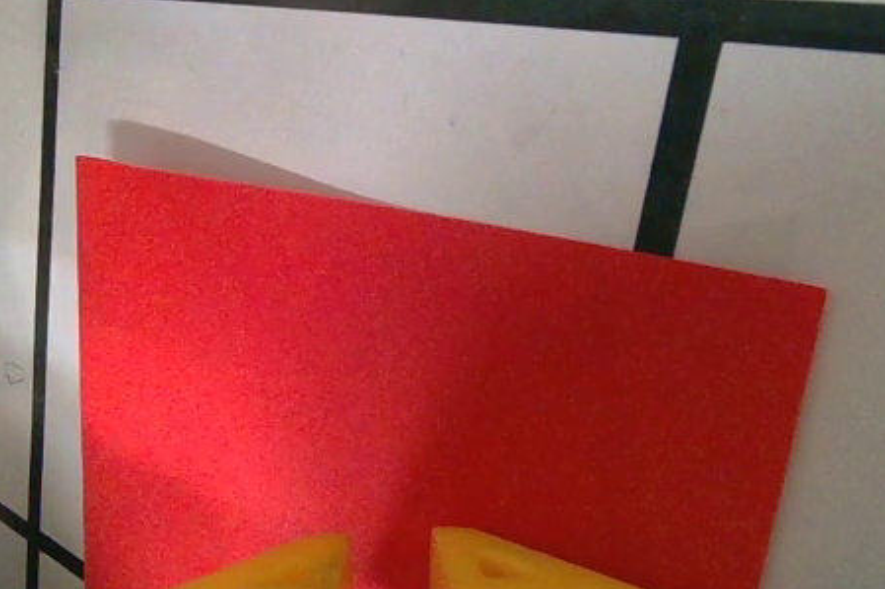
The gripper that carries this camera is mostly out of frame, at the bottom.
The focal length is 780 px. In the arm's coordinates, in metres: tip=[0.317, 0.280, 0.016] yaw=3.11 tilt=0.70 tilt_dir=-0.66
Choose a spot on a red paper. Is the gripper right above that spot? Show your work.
Red paper: at (306, 365)
Going straight down, the gripper lands at: (402, 563)
Error right in the picture ≈ -0.014 m
Error up in the picture ≈ 0.024 m
Picture right, in the arm's axes = (cos(yaw), sin(yaw)) = (cos(3.11), sin(3.11)) = (-1.000, 0.032)
Picture up, in the arm's axes = (-sin(yaw), cos(yaw)) = (-0.032, -1.000)
Move = error right × picture right + error up × picture up = -0.014 × (-1.000, 0.032) + 0.024 × (-0.032, -1.000) = (0.013, -0.024) m
Goal = tip + move = (0.317, 0.280) + (0.013, -0.024) = (0.330, 0.256) m
Distance to move = √(0.013² + (-0.024)²) = 0.027 m
Lined up (within 0.02 m)? 0.027 ≥ 0.02, so no
